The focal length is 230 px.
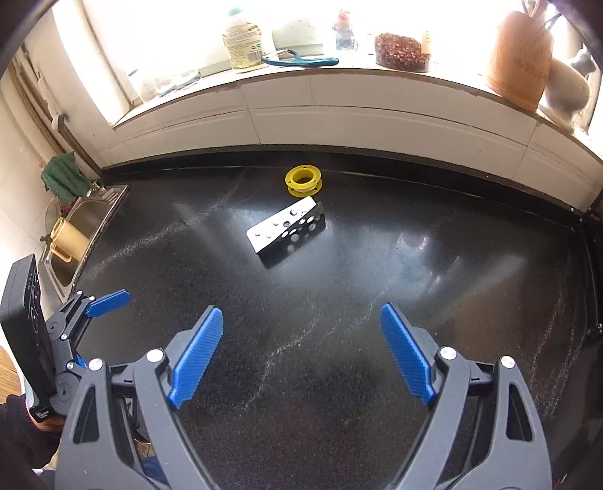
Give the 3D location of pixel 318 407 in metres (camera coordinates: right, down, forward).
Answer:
(0.017, 0.170, 0.206)

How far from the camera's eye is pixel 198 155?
0.429 meters

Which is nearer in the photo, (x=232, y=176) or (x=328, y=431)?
(x=328, y=431)

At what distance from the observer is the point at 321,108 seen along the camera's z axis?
0.953 feet

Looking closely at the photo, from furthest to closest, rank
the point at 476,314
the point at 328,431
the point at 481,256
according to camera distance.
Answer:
1. the point at 481,256
2. the point at 476,314
3. the point at 328,431

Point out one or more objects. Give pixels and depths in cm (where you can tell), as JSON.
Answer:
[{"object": "clay jar", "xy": [520, 57]}, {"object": "bowl", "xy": [401, 53]}, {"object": "yellow cup", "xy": [70, 238]}, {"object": "blue peeler", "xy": [302, 59], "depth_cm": 25.0}, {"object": "white windowsill", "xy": [359, 62], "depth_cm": 22.8}, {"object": "bottle", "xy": [243, 42]}]

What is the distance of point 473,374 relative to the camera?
0.063m

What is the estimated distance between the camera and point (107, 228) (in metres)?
0.449

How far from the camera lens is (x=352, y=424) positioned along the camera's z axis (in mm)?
188

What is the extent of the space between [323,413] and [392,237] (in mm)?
232

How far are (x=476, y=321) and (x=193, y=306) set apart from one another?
372 millimetres

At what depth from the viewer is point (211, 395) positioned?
227mm

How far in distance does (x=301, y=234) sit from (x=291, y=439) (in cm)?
26.2

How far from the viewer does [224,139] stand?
396 mm

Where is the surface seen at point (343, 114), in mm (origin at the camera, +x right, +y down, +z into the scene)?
(58, -191, 290)

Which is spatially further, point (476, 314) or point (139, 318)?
point (139, 318)

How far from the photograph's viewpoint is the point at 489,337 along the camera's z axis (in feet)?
0.649

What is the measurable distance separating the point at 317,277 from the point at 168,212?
33.2 cm
